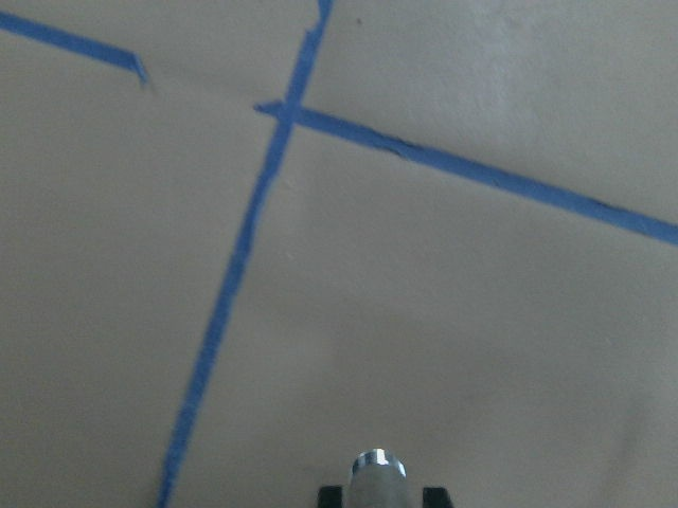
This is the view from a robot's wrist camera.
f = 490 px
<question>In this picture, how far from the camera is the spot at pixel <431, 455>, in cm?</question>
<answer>25 cm</answer>
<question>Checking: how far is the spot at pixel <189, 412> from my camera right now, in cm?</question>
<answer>26 cm</answer>
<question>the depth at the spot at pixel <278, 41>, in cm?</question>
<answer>27 cm</answer>
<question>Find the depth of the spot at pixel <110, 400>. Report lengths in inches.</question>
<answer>10 in</answer>
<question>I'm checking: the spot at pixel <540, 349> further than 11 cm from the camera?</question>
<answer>Yes</answer>
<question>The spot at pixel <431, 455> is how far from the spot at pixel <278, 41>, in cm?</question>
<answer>23 cm</answer>
